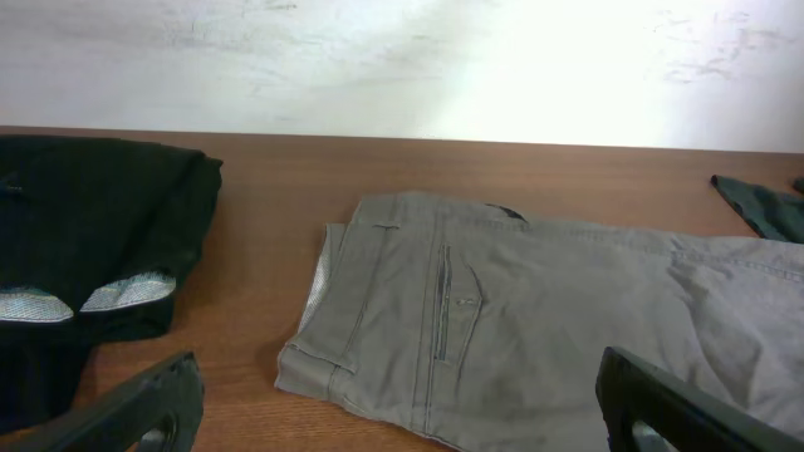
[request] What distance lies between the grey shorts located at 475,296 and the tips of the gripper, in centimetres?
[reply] about 22.7 centimetres
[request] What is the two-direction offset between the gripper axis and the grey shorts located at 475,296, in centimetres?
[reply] 5.6 centimetres to the right, 11.4 centimetres down
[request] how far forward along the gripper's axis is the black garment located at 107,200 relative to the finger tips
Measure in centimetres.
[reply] about 22.2 centimetres
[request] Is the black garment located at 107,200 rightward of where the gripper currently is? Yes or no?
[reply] no
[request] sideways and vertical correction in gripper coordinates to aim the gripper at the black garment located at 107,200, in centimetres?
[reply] 23.1 centimetres to the left, 4.8 centimetres down
